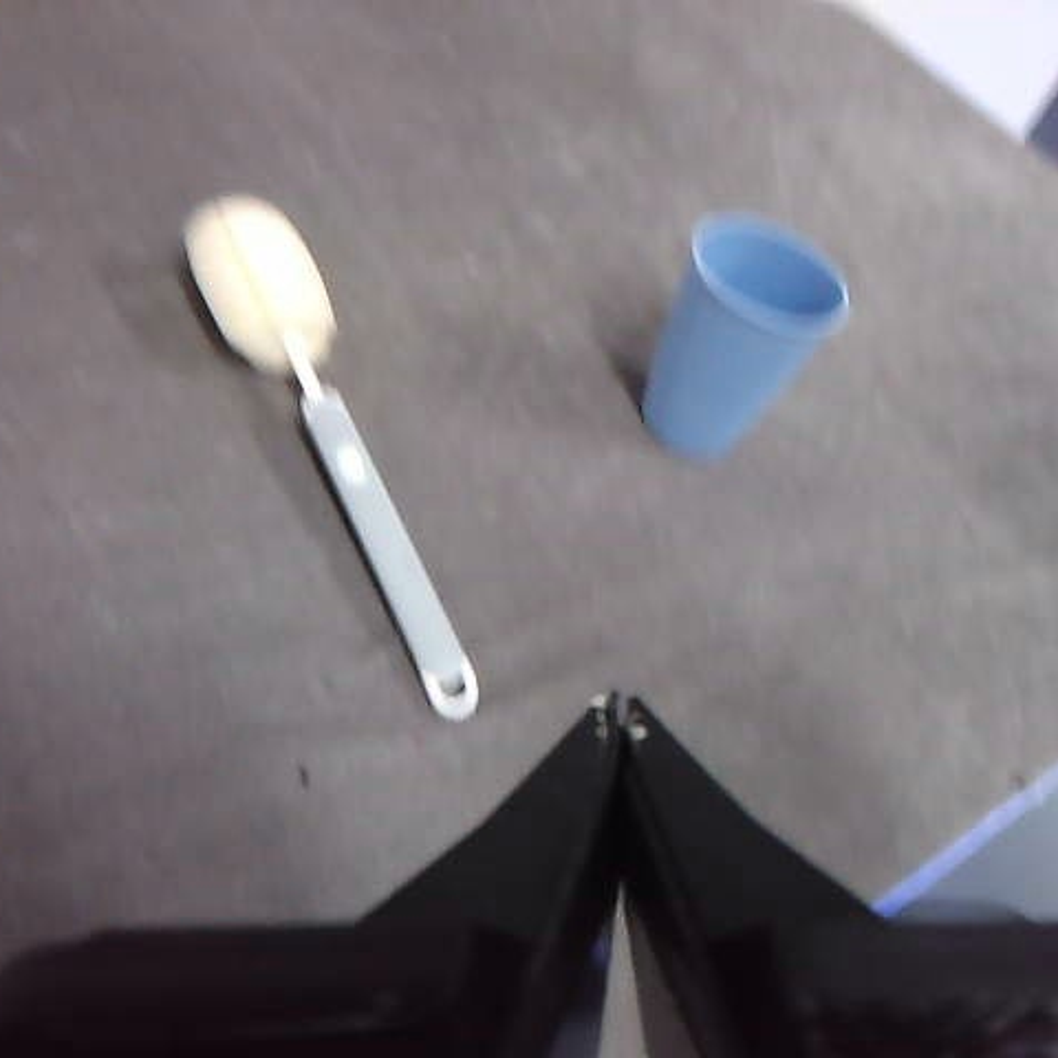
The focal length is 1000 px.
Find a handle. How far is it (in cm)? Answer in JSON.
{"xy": [448, 673], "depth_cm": 39.6}
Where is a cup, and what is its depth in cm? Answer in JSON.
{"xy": [730, 358], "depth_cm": 48.2}
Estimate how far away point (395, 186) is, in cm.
59.5
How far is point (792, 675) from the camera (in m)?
0.46
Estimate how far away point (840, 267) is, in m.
0.71
